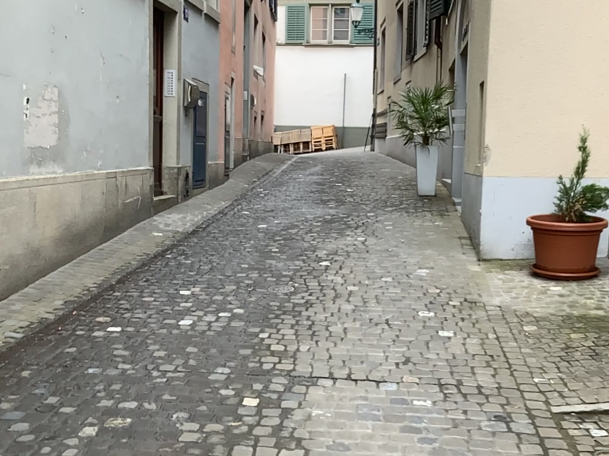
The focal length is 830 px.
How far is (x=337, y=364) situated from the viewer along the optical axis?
14.3ft

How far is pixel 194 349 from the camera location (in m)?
4.59

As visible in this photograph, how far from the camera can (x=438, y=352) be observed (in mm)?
4584

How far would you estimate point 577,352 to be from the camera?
4.66 meters

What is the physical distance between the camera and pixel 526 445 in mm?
3443

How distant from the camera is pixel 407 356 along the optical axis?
4.50 metres

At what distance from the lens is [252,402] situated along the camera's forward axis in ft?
12.5

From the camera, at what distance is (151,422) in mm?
3610

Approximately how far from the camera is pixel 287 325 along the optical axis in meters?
5.00
